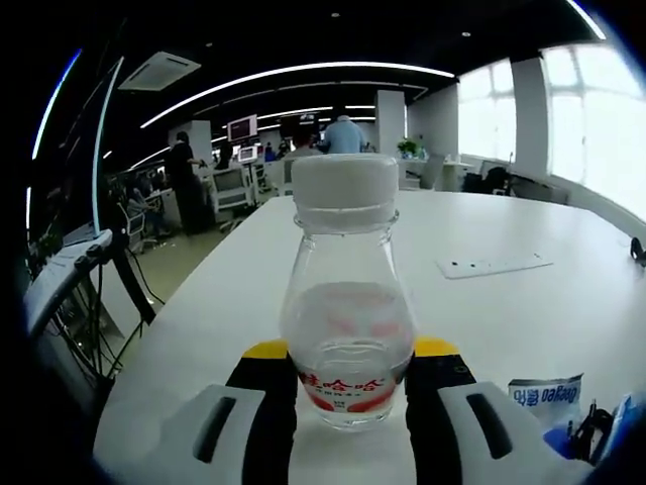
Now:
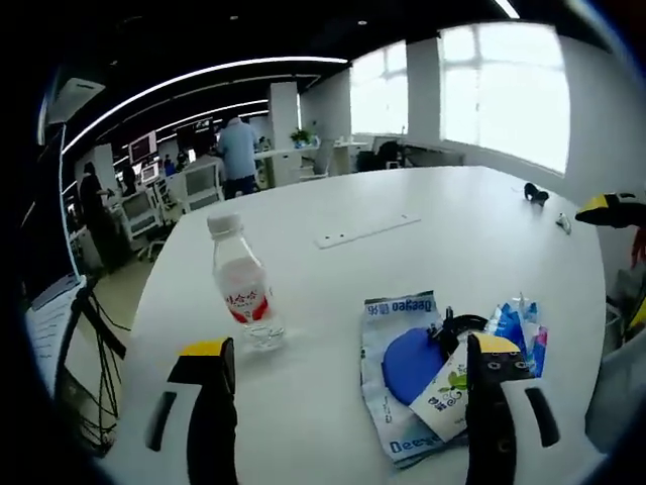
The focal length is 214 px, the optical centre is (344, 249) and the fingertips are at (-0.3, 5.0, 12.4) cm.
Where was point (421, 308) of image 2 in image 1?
[566, 398]
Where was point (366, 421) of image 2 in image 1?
out of view
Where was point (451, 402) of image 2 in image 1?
out of view
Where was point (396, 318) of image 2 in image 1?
[542, 411]
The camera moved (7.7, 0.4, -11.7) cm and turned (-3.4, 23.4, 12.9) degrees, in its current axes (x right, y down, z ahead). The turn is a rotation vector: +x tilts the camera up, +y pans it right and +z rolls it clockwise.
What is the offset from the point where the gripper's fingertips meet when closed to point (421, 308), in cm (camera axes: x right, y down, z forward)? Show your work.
Same point in image 1: (566, 398)
Lens distortion: too large to triangulate
Depth by eye ≈ 27.4 cm
Right of the camera ≈ 10.7 cm
Down from the camera ≈ 8.2 cm
Offset = (right, down, depth) - fingertips = (10.7, 8.2, 27.4) - (-0.3, 5.0, 12.4) = (11.0, 3.2, 15.0) cm
Is that point where the fingertips would close? no
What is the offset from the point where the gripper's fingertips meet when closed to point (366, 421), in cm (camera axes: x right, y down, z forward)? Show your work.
Same point in image 1: out of view, so can't triangulate
Depth by eye ≈ 16.1 cm
Right of the camera ≈ 2.3 cm
Down from the camera ≈ 17.2 cm
Offset = (right, down, depth) - fingertips = (2.3, 17.2, 16.1) - (-0.3, 5.0, 12.4) = (2.6, 12.2, 3.7) cm
Is that point where the fingertips would close? no
